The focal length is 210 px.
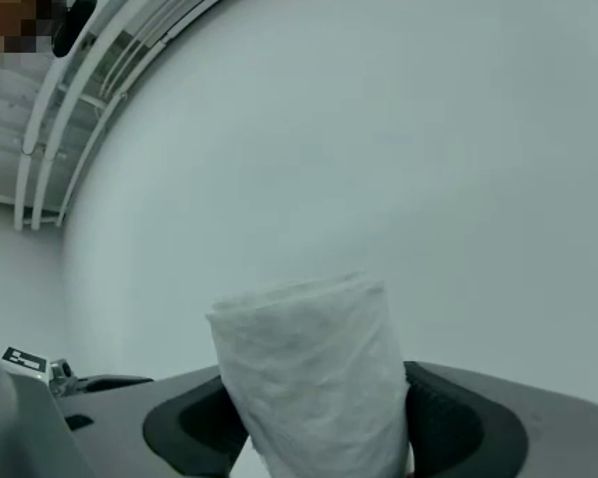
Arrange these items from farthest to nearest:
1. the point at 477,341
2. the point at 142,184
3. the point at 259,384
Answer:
1. the point at 142,184
2. the point at 477,341
3. the point at 259,384

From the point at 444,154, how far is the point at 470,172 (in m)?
0.052

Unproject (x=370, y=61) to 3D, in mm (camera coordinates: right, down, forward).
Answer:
(144, -391, 370)

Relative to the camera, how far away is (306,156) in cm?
39.7

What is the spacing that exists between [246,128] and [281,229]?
0.287 metres

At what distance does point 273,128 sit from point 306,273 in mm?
328

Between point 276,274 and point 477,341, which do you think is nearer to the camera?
point 477,341

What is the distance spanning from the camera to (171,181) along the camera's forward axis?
0.608 metres

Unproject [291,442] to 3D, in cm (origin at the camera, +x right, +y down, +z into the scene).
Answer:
(-0.6, 8.3, 6.5)

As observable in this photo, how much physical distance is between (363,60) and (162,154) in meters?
0.695

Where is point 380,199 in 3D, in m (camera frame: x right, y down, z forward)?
(0.130, -0.066, 0.322)

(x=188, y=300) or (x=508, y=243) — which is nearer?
(x=508, y=243)

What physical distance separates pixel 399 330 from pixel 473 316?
0.115 m

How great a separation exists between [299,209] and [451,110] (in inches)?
13.07

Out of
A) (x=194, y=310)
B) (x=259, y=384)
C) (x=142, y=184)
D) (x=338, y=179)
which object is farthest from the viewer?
(x=142, y=184)

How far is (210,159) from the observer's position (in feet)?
1.744

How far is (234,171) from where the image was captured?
0.480 metres

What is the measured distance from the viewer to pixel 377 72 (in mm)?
359

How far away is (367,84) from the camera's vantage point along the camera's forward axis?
0.364 m

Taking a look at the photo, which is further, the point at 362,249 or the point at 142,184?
the point at 142,184

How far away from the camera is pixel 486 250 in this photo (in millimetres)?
239

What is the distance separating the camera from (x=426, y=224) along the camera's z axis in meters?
0.284

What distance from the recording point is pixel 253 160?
457 mm
